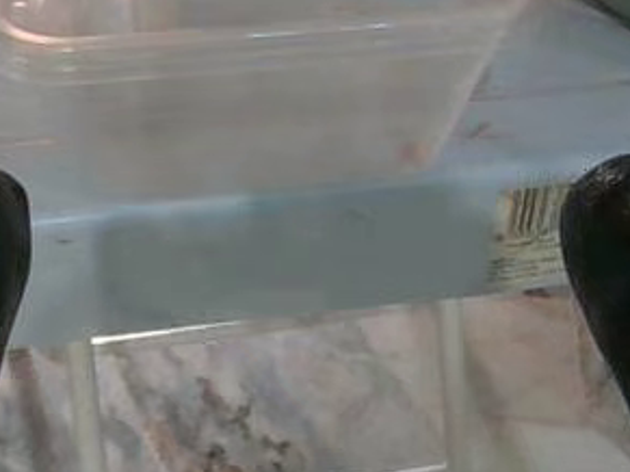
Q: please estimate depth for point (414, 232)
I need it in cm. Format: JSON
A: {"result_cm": 23}
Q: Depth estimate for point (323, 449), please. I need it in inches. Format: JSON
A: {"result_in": 41}
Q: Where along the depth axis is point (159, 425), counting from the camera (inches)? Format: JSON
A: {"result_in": 42}
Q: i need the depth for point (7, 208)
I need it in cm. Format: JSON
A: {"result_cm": 9}
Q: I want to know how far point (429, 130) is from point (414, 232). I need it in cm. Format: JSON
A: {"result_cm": 3}
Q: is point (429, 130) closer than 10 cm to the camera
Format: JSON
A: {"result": false}
